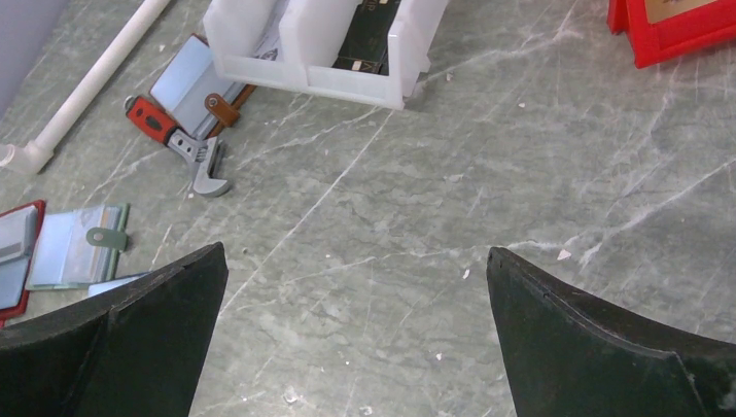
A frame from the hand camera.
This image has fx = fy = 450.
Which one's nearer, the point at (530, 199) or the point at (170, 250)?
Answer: point at (530, 199)
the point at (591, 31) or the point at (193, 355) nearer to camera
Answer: point at (193, 355)
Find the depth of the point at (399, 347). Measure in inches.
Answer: 14.3
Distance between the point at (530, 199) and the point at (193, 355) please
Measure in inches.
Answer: 11.7
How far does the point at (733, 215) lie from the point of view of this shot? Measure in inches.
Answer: 11.7
